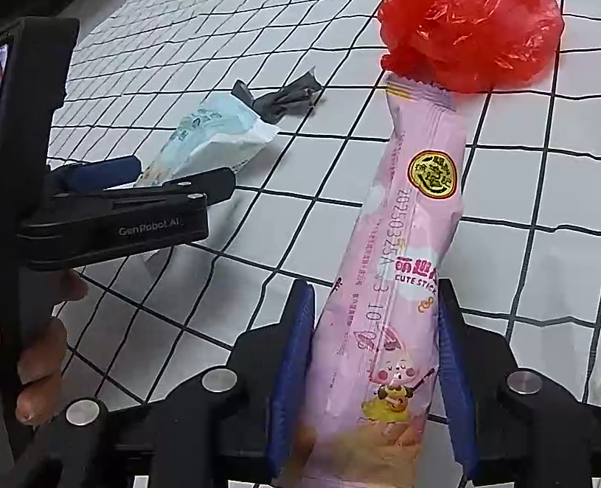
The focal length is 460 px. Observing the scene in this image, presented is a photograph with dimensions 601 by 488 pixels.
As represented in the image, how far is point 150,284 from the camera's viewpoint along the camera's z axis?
265 millimetres

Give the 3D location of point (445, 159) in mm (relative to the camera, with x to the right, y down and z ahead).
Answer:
(42, -24, 125)

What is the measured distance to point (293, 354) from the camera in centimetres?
9.3

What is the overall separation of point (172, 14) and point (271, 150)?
40.0 cm

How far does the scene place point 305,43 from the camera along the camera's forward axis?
35.5 centimetres

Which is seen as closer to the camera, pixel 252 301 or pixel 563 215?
pixel 563 215

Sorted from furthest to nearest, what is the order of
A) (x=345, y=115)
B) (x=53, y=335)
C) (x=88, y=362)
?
(x=345, y=115) → (x=88, y=362) → (x=53, y=335)

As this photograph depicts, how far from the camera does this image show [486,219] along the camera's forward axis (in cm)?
19.8

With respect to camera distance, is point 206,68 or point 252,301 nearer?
point 252,301

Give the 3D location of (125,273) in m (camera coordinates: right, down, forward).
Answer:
(-0.114, 0.021, 0.280)

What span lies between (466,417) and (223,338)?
16.5 centimetres

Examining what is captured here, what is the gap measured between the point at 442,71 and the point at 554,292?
145 millimetres

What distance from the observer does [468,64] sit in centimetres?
22.6

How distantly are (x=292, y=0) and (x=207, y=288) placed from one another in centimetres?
33.5

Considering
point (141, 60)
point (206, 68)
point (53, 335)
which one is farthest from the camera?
point (141, 60)

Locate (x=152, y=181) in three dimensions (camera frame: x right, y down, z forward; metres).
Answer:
(-0.091, -0.036, 0.265)

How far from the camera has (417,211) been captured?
0.118 meters

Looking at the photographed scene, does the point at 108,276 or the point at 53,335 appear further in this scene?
the point at 108,276

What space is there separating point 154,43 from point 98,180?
0.323 meters

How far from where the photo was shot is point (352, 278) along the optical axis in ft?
0.374

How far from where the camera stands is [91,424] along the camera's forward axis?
0.229 ft

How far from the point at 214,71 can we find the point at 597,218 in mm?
339

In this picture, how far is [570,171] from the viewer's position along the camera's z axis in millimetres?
190
